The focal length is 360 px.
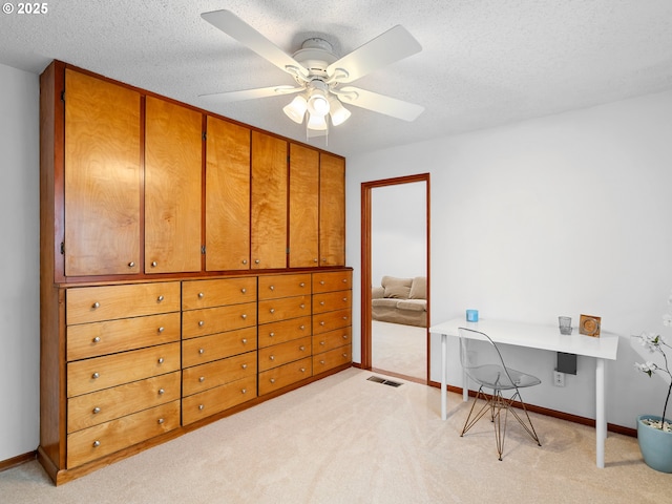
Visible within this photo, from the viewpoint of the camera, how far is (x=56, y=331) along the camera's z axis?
211 cm

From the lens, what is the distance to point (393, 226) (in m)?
7.40

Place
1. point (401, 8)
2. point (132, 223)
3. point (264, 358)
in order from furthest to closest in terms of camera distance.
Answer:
point (264, 358) > point (132, 223) > point (401, 8)

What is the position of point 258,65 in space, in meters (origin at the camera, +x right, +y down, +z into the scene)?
(-0.47, -1.14, 2.19)

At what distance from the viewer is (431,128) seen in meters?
3.33

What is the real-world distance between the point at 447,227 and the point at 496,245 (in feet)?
1.59

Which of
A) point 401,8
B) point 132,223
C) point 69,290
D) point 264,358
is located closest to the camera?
point 401,8

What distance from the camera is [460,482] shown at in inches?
82.2

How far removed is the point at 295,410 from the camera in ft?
10.00

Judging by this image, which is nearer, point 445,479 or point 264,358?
point 445,479

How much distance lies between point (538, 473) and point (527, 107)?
102 inches

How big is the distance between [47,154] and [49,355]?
48.6 inches

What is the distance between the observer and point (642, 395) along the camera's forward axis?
103 inches

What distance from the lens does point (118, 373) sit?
7.50 feet

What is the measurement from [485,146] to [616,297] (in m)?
1.64

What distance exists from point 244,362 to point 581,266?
2.86 meters

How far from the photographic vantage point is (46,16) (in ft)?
5.74

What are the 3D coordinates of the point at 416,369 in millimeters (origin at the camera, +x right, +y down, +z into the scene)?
(920, 1341, 4121)

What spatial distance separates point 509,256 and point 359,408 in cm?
188

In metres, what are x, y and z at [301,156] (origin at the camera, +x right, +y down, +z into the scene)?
(-0.36, -0.99, 3.76)

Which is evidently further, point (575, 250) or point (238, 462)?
point (575, 250)

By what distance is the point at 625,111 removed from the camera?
270 centimetres

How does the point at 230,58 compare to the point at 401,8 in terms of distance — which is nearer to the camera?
the point at 401,8
